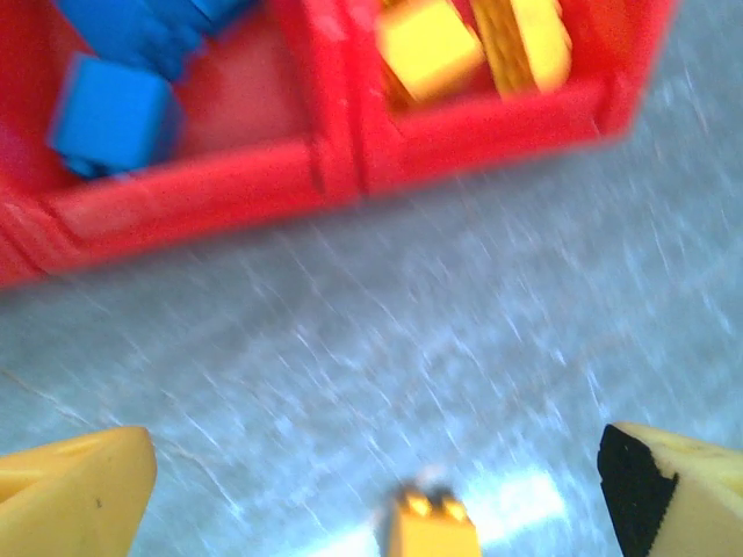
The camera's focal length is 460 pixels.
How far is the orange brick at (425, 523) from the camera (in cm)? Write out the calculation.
Physical size ~ 3.2 cm
Opposite edges: (392, 523), (471, 523)
Size in the image = 471 - 392 = 79 px
Distance = focal length * physical size / size in the image = 460 * 3.2 / 79 = 18.6 cm
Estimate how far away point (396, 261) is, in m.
0.210
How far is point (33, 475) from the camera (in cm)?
7.3
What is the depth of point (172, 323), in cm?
19.6
